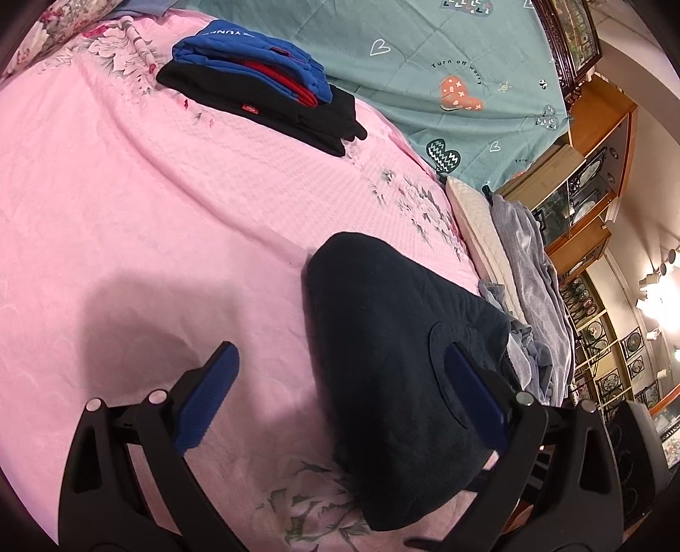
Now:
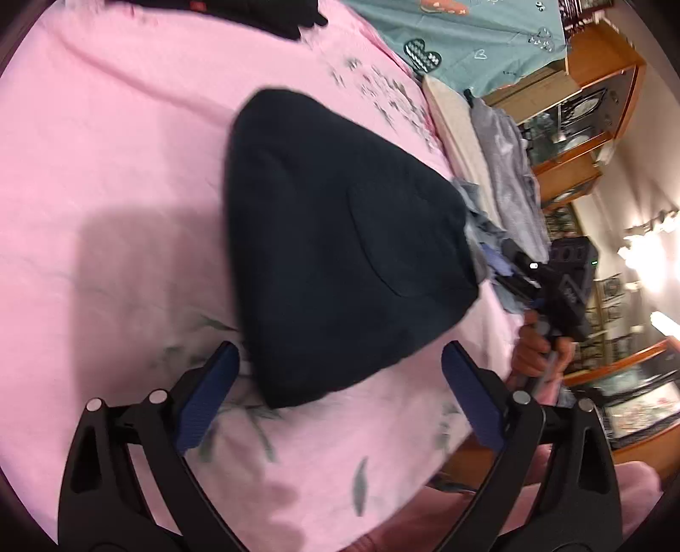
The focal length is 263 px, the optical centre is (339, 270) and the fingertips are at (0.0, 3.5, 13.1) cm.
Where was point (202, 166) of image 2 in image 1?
[283, 311]
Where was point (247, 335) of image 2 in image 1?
[343, 475]
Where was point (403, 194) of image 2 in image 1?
[461, 328]
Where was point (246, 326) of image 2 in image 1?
[345, 469]
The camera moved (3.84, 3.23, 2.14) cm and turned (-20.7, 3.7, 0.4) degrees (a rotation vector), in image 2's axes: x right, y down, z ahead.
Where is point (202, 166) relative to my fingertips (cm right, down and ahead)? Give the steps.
Match in image 1: (283, 311)
Lens distortion: too large to triangulate
Depth by eye ≈ 13.7 cm
Right of the camera ≈ -8.4 cm
Down from the camera ≈ -6.5 cm
Offset = (right, down, depth) − fingertips = (-8.4, -6.5, 13.7) − (0.0, 3.5, 13.1) = (-8.4, -10.0, 0.6) cm
Between the fingers? no
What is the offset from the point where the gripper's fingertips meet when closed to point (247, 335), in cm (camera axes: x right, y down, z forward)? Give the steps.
Match in image 1: (343, 475)
Lens distortion: too large to triangulate
Depth by eye ≈ 11.3 cm
Right of the camera ≈ -4.2 cm
Down from the camera ≈ 3.0 cm
Offset = (right, down, depth) − fingertips = (-4.2, 3.0, 11.3) − (0.0, 3.5, 13.1) = (-4.2, -0.5, -1.8) cm
Between the fingers? maybe
